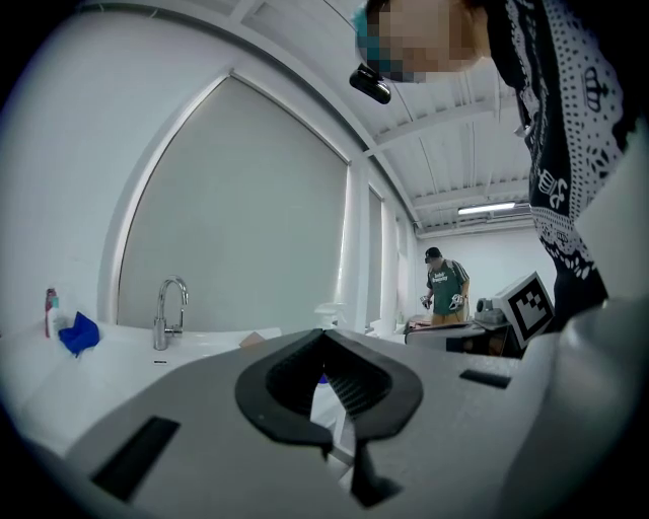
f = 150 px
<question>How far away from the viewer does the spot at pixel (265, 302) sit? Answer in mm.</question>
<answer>892 mm</answer>
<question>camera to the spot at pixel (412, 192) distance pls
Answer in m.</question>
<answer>2.745 m</answer>
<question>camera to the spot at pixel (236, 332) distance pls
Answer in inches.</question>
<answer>22.3 in</answer>
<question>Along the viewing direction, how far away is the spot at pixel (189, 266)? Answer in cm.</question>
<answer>59.5 cm</answer>
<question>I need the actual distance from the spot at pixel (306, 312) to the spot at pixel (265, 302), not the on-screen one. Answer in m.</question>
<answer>0.375 m</answer>
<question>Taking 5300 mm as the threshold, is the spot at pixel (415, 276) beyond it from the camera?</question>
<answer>nope</answer>
